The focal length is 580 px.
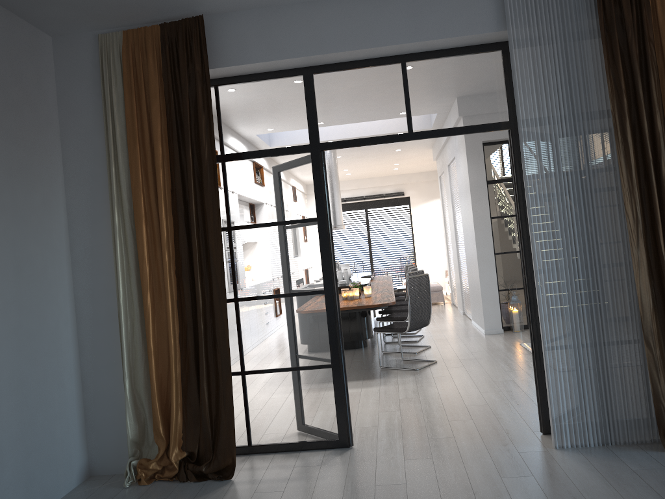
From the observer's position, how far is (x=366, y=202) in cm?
1673

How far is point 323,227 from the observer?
4065 mm

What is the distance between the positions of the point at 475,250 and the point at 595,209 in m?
4.53

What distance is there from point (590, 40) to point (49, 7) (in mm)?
3437

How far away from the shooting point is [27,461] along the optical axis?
3.34 metres

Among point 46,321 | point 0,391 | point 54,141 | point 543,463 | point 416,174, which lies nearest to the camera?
point 0,391

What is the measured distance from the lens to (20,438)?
3.30 metres

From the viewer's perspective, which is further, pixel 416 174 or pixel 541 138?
pixel 416 174

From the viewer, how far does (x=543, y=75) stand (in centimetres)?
371

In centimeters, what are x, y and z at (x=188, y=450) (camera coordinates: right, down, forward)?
(-94, 141, 375)

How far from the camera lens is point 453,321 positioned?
958 cm

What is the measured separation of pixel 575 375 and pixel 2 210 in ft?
11.9

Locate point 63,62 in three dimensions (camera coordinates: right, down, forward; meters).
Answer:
(-1.89, -1.21, 4.05)

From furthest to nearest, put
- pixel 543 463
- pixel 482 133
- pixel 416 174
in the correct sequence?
pixel 416 174 → pixel 482 133 → pixel 543 463

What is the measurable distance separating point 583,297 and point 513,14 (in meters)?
1.87

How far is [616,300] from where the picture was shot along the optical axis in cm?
363

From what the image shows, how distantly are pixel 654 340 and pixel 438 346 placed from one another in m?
4.18

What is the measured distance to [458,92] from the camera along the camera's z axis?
401 centimetres

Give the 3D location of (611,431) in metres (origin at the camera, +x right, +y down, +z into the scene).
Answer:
(1.75, 1.23, 3.60)

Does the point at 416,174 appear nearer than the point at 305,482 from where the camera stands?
No

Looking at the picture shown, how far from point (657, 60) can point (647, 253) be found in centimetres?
122

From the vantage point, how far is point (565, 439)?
3.64 m

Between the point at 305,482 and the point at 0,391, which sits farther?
the point at 305,482
